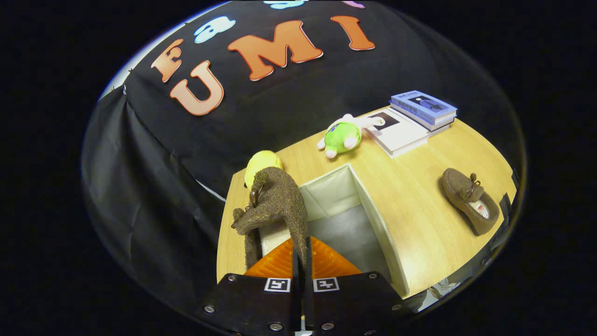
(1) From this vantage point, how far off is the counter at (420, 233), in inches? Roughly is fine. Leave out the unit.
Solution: 9
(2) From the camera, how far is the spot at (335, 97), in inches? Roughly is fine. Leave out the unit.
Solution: 26
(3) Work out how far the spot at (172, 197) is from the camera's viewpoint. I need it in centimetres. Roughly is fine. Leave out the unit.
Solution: 65
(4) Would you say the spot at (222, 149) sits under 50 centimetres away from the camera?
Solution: no
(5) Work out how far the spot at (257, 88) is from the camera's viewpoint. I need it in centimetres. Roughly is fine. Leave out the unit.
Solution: 59
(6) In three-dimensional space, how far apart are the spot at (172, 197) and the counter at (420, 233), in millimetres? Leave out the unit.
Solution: 1107
